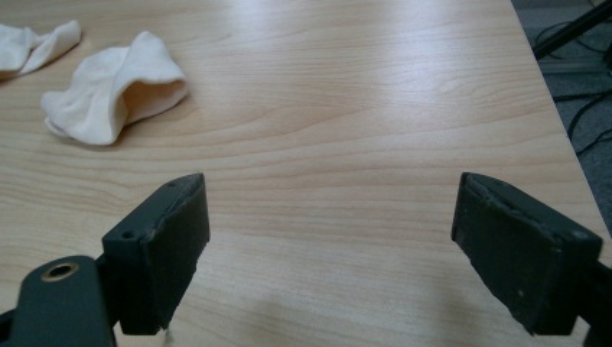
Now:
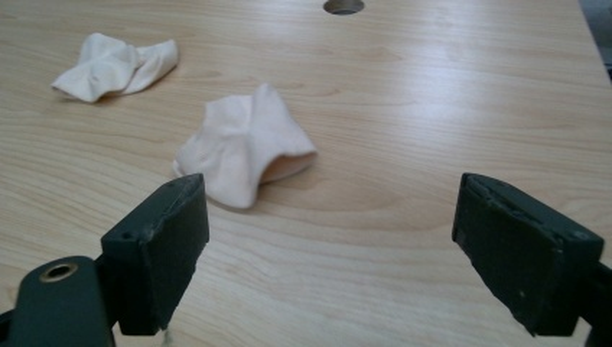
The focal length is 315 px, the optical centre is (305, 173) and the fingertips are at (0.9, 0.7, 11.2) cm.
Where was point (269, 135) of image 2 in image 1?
[133, 69]
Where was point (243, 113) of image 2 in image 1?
[117, 60]
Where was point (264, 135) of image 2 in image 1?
[128, 70]
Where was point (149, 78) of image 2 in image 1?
[44, 56]
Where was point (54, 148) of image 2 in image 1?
out of view
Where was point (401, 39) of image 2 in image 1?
out of view
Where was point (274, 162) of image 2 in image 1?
[130, 89]
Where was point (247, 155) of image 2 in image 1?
[113, 93]
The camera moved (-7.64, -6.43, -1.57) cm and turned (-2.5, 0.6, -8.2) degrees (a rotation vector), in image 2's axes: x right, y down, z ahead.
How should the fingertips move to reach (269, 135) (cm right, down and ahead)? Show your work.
Match in image 1: (133, 69)
Lens distortion: small
With the camera's turn undone = (133, 69) rotated by (2.5, -0.6, 8.2) degrees = (144, 28)
Shift in x = 144 - 269 = -125 px
Pixels from centre = 144 - 305 = -161 px
Depth = (focal length * move right - pixels from centre * move ahead) / shift = (315 * (-7.64) - (-161) * (-1.57)) / (-125) = (-2406.6 - 252.77) / (-125) = -2659.37 / (-125) = 21.3 cm
Right of the camera = (x - centre x) * depth / focal length = (269 - 305) * 21.3 / 315 = -2.4 cm
Down from the camera = (y - centre y) * depth / focal length = (135 - 173) * 21.3 / 315 = -2.6 cm
From the fingertips = (right, down, depth) - fingertips = (-2.4, -2.6, 21.3) - (0.9, 0.7, 11.2) = (-3.3, -3.3, 10.1) cm
Between the fingers? no
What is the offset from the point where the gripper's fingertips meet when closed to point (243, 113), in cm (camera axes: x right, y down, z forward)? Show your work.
Match in image 1: (117, 60)
Lens distortion: small
With the camera's turn undone = (117, 60) rotated by (2.5, -0.6, 8.2) degrees = (128, 17)
Shift in x = 128 - 243 = -115 px
Pixels from centre = 128 - 305 = -177 px
Depth = (focal length * move right - pixels from centre * move ahead) / shift = (315 * (-7.64) - (-177) * (-1.57)) / (-115) = (-2406.6 - 277.89) / (-115) = -2684.49 / (-115) = 23.3 cm
Right of the camera = (x - centre x) * depth / focal length = (243 - 305) * 23.3 / 315 = -4.6 cm
Down from the camera = (y - centre y) * depth / focal length = (113 - 173) * 23.3 / 315 = -4.4 cm
From the fingertips = (right, down, depth) - fingertips = (-4.6, -4.4, 23.3) - (0.9, 0.7, 11.2) = (-5.5, -5.1, 12.1) cm
Between the fingers? no
